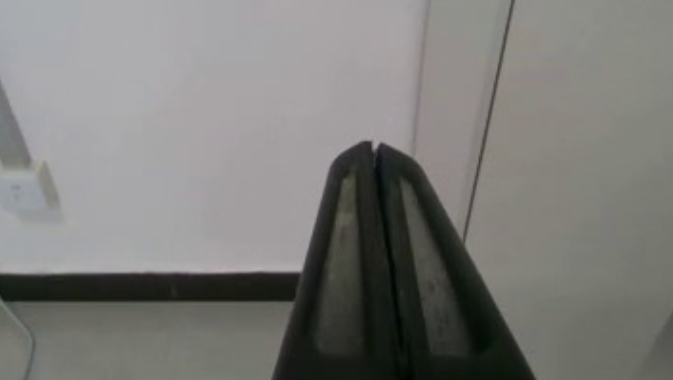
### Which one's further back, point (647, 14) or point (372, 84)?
Point (372, 84).

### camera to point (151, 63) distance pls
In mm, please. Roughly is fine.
About 832 millimetres.

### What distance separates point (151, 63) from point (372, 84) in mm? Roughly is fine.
About 301 millimetres.

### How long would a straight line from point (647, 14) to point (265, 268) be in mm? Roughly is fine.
About 763 millimetres.

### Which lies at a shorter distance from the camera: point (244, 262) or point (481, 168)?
Point (481, 168).

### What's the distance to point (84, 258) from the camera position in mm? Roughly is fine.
About 1062 millimetres.

